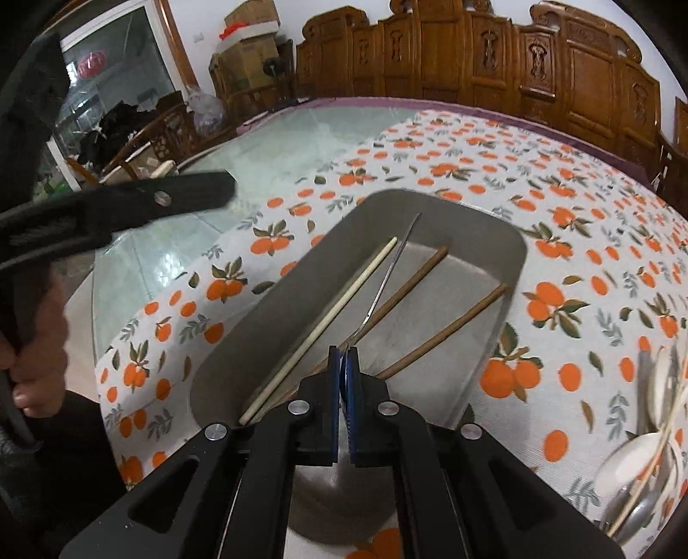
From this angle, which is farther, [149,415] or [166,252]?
[166,252]

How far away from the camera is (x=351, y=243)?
199mm

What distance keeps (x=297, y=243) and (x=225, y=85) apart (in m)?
1.86

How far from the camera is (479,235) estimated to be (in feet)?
0.57

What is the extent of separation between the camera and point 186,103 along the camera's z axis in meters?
0.86

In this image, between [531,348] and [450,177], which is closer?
[531,348]

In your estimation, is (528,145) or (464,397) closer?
(464,397)

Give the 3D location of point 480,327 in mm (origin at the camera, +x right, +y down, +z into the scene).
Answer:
(94, 26, 163)

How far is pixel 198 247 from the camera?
1.037ft

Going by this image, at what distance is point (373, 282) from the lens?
208 millimetres

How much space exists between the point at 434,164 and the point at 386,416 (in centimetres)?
33.8

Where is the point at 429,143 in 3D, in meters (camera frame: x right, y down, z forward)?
(0.141, -0.237, 0.365)

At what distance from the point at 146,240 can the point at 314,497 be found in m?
0.49

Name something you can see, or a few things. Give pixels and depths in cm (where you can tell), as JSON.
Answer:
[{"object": "grey metal tray", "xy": [507, 241], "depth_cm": 15.4}, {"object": "thin silver utensil handle", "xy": [388, 275], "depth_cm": 20.9}, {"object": "glass door", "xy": [115, 85]}]

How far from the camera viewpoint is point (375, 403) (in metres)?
0.08

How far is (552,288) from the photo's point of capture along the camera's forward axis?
0.549 ft

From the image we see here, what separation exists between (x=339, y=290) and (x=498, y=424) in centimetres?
15.1

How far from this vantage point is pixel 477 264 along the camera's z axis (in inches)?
7.46
